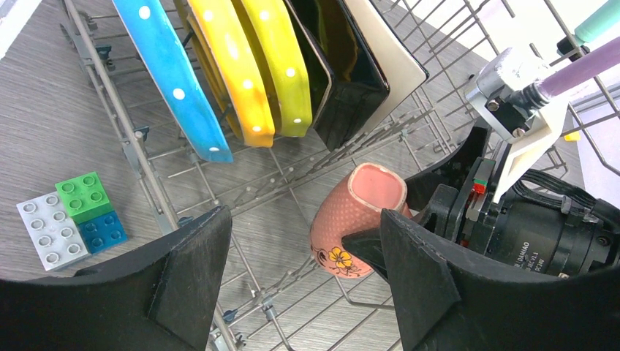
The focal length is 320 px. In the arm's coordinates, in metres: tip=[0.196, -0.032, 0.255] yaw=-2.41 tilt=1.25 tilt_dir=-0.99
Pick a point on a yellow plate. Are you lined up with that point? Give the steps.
Yellow plate: pixel (237, 80)
Where the gripper would land if lowered vertically: (212, 259)
Offset right in the image ≈ -0.025 m, ignoring height (the point only appears right of the landing spot because of the viewpoint)
Offset up in the image ≈ 0.110 m
Image right, in the arm's axes = (cos(yaw), sin(yaw)) = (cos(-2.41), sin(-2.41)) = (-0.744, -0.668)
Image up, in the arm's axes = (-sin(yaw), cos(yaw)) = (0.668, -0.744)
Move = offset right * image right + offset up * image up = -0.025 * (-0.744, -0.668) + 0.110 * (0.668, -0.744) = (0.092, -0.065) m
New position = tip + move = (0.196, -0.032) + (0.092, -0.065) = (0.288, -0.097) m
Distance to move = sqrt(0.092^2 + (-0.065)^2) = 0.113 m
Lined up (within 0.02 m)? 0.113 >= 0.02, so no
